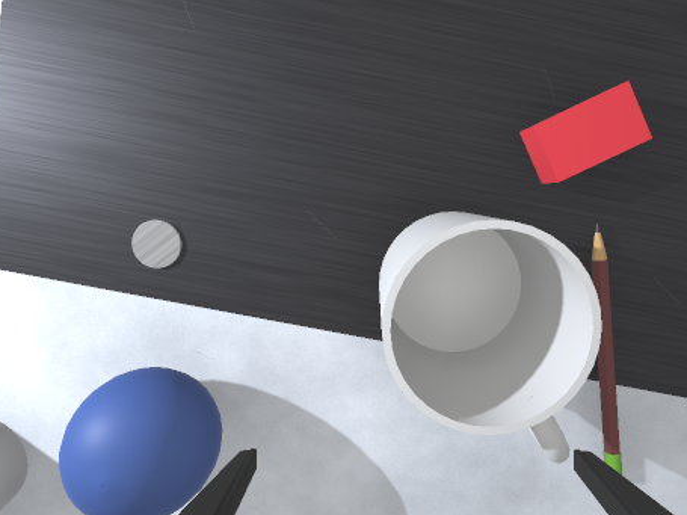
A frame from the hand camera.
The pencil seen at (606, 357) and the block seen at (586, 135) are 0.113 m apart.
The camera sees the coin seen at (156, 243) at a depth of 0.243 m.
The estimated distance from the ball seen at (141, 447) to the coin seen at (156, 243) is 0.098 m.
